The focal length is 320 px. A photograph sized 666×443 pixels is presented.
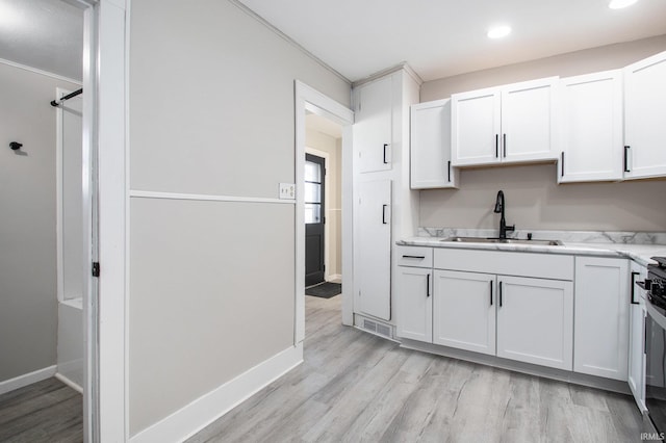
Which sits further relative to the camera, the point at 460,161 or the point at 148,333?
the point at 460,161

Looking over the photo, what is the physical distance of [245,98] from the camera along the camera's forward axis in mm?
2014

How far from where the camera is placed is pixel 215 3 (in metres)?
1.83

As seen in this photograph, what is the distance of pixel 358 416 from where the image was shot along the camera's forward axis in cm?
180

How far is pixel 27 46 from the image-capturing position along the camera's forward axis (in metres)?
2.03

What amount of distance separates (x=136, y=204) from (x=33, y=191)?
5.05 ft

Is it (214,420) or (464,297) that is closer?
(214,420)

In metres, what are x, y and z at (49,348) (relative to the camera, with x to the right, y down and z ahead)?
(-2.11, 0.95, 2.35)

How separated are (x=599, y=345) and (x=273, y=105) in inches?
106

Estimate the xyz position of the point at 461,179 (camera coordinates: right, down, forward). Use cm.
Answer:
(125, -41, 306)

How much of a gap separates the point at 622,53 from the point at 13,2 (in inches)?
159

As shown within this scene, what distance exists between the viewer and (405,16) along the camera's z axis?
7.08 feet

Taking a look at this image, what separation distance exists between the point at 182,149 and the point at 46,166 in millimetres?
1521

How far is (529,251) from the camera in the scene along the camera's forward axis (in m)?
2.21

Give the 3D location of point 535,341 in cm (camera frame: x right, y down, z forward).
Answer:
(141, 84, 220)

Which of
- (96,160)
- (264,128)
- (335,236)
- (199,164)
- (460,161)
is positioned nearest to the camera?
(96,160)

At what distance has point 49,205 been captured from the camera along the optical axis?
7.77 ft

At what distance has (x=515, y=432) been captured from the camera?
1.65 m

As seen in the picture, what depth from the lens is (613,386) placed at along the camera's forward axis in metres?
2.03

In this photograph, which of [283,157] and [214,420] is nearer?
[214,420]

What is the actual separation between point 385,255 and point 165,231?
6.35 ft

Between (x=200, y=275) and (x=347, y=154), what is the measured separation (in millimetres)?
2046

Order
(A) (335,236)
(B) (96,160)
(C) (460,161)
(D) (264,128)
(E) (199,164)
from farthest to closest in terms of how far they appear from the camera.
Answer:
(A) (335,236), (C) (460,161), (D) (264,128), (E) (199,164), (B) (96,160)
